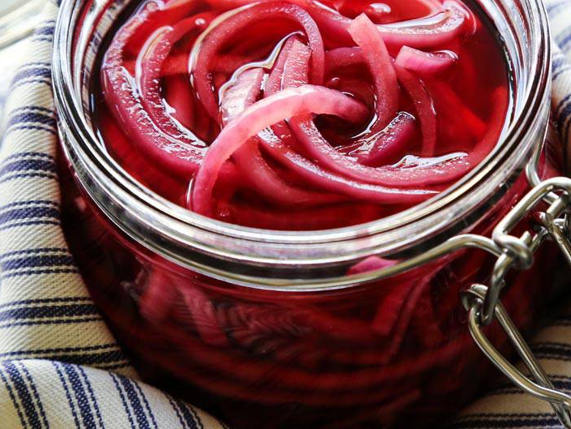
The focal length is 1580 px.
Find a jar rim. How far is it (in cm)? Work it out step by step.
Location: (253, 238)
Opposite edges: (63, 136), (545, 86)
Apparent size = √((545 - 63)² + (136 - 86)²) = 485 px
Physical size ≈ 8.7 cm
Depth = focal length · physical size / apparent size = 1580 · 8.7 / 485 = 28.3 cm
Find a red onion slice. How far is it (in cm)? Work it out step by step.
Location: (262, 122)
Opposite edges: (189, 195), (334, 91)
Apparent size = √((334 - 189)² + (195 - 91)²) = 178 px
Physical size ≈ 3.2 cm
Depth = focal length · physical size / apparent size = 1580 · 3.2 / 178 = 28.4 cm
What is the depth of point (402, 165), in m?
0.293
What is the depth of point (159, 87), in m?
0.308
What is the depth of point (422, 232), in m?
0.277
